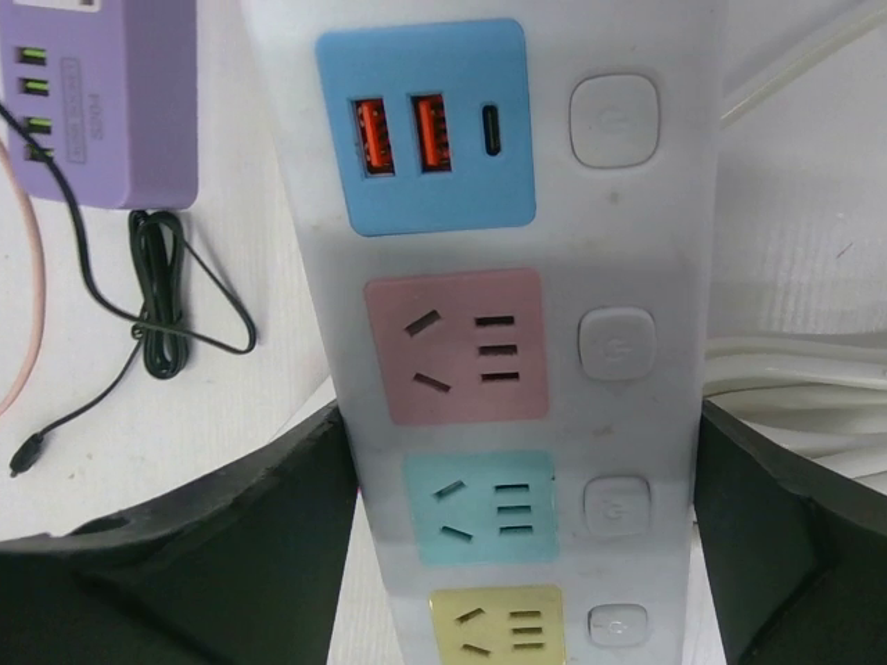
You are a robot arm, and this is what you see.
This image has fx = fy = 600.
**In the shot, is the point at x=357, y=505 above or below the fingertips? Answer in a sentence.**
In the shot, the point at x=357, y=505 is below the fingertips.

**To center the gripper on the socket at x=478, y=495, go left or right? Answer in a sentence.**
Measured against the claw, the socket at x=478, y=495 lies left.

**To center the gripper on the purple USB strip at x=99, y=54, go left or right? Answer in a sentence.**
Measured against the claw, the purple USB strip at x=99, y=54 lies left.

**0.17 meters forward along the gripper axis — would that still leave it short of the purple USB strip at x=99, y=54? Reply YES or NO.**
NO

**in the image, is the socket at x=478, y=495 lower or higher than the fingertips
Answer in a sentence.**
The socket at x=478, y=495 is lower in the image.

